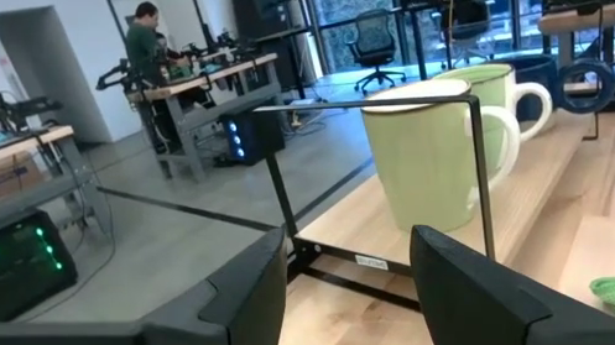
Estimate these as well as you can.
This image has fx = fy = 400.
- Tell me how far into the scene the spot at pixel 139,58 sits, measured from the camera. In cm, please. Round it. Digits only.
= 349
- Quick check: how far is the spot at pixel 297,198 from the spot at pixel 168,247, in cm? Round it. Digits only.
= 86
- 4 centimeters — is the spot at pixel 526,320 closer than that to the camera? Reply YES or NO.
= NO.
